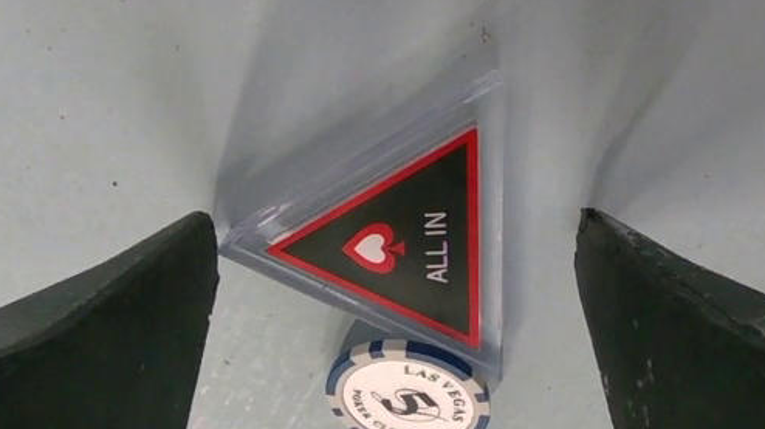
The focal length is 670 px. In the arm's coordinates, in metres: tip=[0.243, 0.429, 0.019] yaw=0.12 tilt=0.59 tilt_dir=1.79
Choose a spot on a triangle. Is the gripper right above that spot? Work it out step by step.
Triangle: at (389, 248)
Spot straight below the gripper: (394, 223)
Offset right in the picture ≈ -0.001 m
Offset up in the picture ≈ -0.004 m
Picture right, in the arm's axes = (cos(yaw), sin(yaw)) = (cos(0.12), sin(0.12)) = (0.993, 0.120)
Picture up, in the arm's axes = (-sin(yaw), cos(yaw)) = (-0.120, 0.993)
Move = offset right × picture right + offset up × picture up = -0.001 × (0.993, 0.120) + (-0.004) × (-0.120, 0.993) = (-0.001, -0.004) m
Goal = tip + move = (0.243, 0.429) + (-0.001, -0.004) = (0.242, 0.425) m
Distance to move = √((-0.001)² + (-0.004)²) = 0.004 m
Lined up (within 0.02 m)? 0.004 < 0.02, so yes
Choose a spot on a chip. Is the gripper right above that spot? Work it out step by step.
Chip: at (408, 392)
Spot straight below the gripper: (394, 223)
Offset right in the picture ≈ 0.003 m
Offset up in the picture ≈ -0.043 m
Picture right, in the arm's axes = (cos(yaw), sin(yaw)) = (cos(0.12), sin(0.12)) = (0.993, 0.120)
Picture up, in the arm's axes = (-sin(yaw), cos(yaw)) = (-0.120, 0.993)
Move = offset right × picture right + offset up × picture up = 0.003 × (0.993, 0.120) + (-0.043) × (-0.120, 0.993) = (0.008, -0.042) m
Goal = tip + move = (0.243, 0.429) + (0.008, -0.042) = (0.251, 0.387) m
Distance to move = √(0.008² + (-0.042)²) = 0.043 m
Lined up (within 0.02 m)? 0.043 ≥ 0.02, so no
